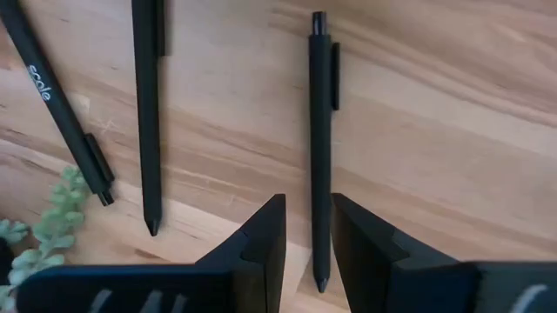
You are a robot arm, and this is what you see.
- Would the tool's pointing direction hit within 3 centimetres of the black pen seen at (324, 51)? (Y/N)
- N
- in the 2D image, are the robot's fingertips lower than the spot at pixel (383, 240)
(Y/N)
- N
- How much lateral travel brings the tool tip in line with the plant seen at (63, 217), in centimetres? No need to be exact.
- left: 14 centimetres
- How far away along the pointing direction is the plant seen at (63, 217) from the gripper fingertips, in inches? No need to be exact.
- 2 inches
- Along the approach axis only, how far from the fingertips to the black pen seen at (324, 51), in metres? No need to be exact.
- 0.03 metres
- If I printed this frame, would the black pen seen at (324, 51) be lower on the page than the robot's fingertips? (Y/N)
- N
